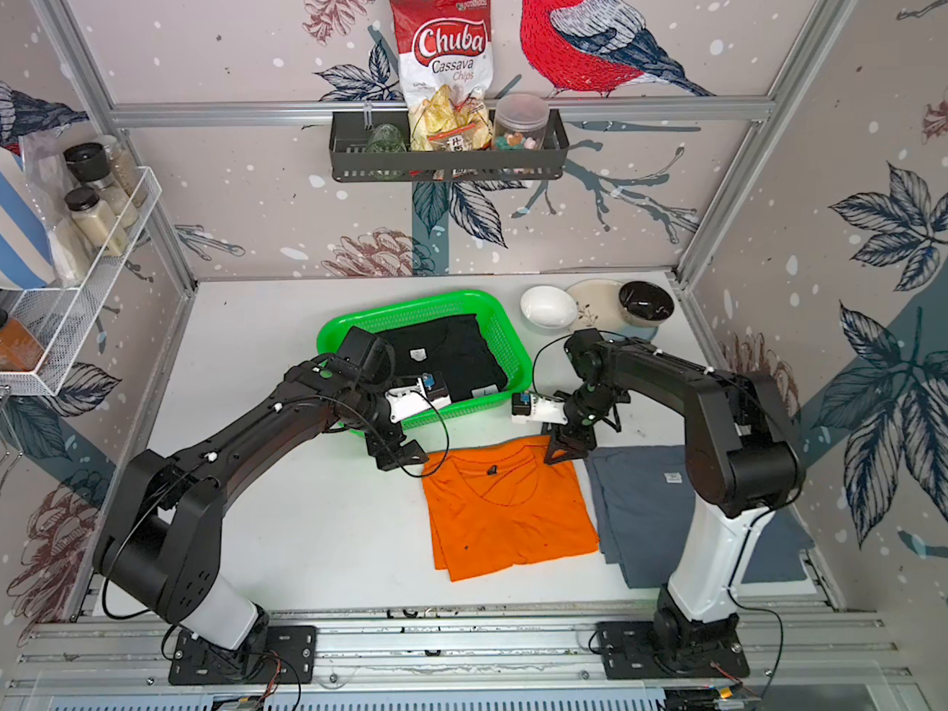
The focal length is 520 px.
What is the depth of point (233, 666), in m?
0.67
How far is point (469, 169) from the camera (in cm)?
89.0
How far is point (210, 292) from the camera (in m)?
1.24
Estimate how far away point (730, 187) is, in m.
1.07
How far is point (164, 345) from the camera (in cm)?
117.9
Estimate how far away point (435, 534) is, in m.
0.85
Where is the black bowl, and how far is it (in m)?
(643, 304), 1.130 m
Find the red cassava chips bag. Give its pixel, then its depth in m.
(449, 108), 0.841 m
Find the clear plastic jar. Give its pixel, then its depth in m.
(522, 116), 0.839 m
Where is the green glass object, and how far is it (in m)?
(386, 136), 0.916 m
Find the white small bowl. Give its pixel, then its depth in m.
(548, 306), 1.130 m
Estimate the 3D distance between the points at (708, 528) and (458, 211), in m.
0.80
